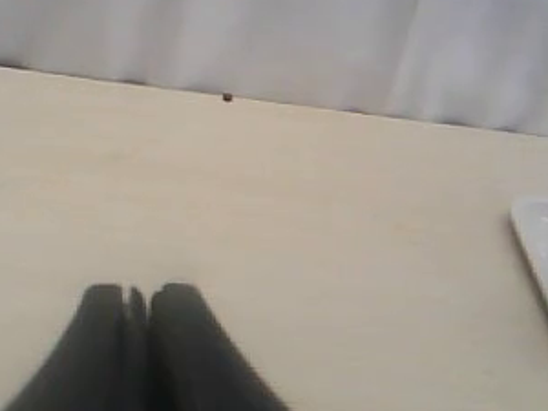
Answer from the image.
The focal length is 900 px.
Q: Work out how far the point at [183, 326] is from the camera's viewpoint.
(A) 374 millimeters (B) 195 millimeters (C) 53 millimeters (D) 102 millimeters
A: D
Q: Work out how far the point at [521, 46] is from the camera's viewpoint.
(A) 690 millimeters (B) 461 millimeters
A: A
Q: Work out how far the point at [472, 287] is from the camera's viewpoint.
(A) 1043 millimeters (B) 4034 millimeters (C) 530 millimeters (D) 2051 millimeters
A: C
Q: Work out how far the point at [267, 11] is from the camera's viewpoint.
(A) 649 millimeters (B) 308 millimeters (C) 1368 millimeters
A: A
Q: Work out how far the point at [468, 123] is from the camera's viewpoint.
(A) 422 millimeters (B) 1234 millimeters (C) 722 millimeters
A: C
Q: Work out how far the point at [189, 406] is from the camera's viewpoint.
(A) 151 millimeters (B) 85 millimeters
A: B
